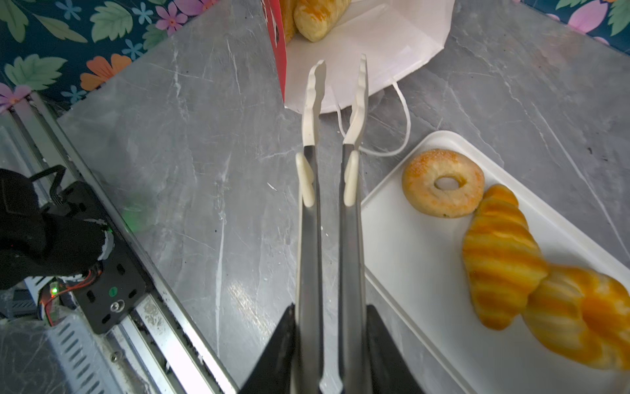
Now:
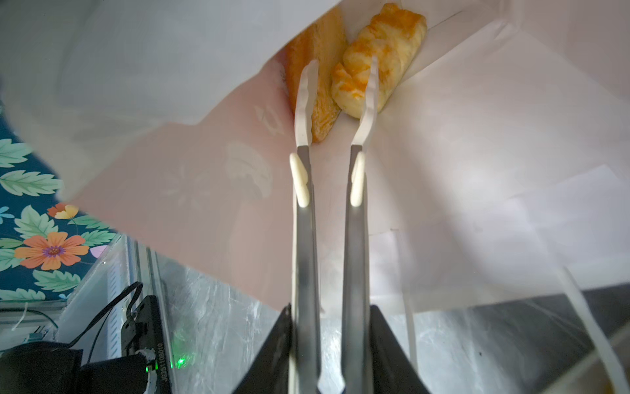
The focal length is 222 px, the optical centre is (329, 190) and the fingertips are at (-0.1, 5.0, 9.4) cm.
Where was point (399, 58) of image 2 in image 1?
[336, 7]
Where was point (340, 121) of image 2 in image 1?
[296, 39]
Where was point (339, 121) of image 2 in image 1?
[295, 38]
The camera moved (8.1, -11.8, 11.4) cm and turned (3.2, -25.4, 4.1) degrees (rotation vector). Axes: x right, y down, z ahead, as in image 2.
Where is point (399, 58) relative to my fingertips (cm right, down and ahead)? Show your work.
Same point in image 1: (336, 7)
Lens distortion: small, but non-square pixels can throw off triangulation
Estimated depth ≈ 20.8 cm
Right of the camera ≈ 6.5 cm
Down from the camera ≈ -11.6 cm
From the fingertips = (right, down, depth) − fingertips = (6.5, -11.6, 20.8) − (-0.1, 5.0, 9.4) = (6.6, -16.6, 11.4) cm
Between the fingers? no
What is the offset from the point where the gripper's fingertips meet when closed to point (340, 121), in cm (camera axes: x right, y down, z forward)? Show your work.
Same point in image 1: (296, 39)
Lens distortion: small, but non-square pixels can throw off triangulation
Estimated depth ≈ 24.9 cm
Right of the camera ≈ 1.2 cm
Down from the camera ≈ -7.3 cm
From the fingertips = (right, down, depth) − fingertips = (1.2, -7.3, 24.9) − (-0.1, 5.0, 9.4) = (1.3, -12.3, 15.5) cm
Between the fingers? no
